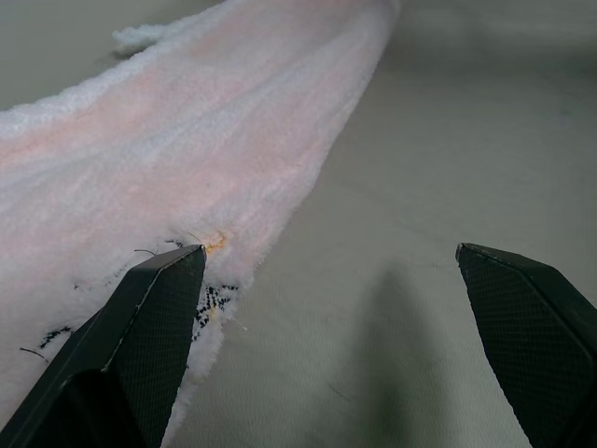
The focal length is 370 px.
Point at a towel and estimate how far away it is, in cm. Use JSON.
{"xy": [200, 140], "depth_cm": 13.2}
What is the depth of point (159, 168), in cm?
12.1
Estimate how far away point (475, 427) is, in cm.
9.7
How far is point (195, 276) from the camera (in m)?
0.10
